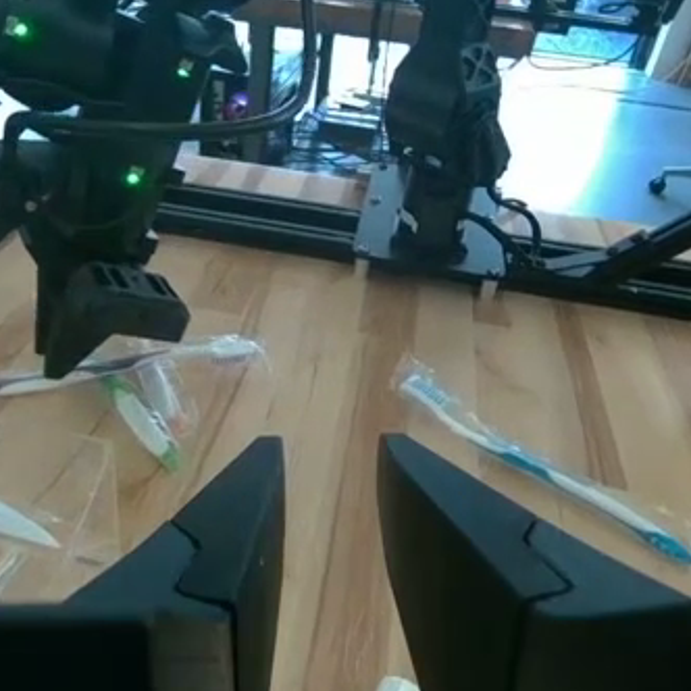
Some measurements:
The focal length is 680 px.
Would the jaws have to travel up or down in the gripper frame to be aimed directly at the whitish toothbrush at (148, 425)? down
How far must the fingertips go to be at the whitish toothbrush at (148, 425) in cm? 31.1 centimetres
